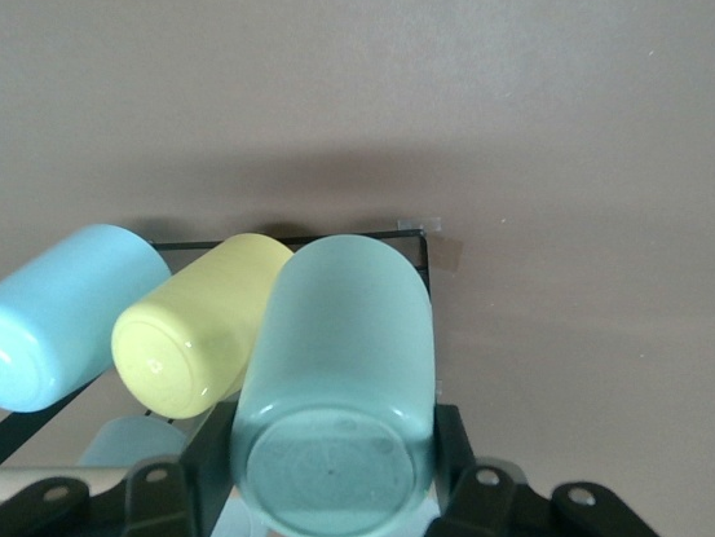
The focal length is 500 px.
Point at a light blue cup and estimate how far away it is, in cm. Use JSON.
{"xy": [45, 317], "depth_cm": 21.9}
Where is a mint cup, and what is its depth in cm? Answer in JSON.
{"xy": [336, 362], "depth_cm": 13.6}
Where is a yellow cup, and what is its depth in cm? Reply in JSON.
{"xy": [195, 338], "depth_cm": 21.2}
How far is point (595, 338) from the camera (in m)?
0.37
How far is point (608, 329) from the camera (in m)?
0.37
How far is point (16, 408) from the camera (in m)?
0.22
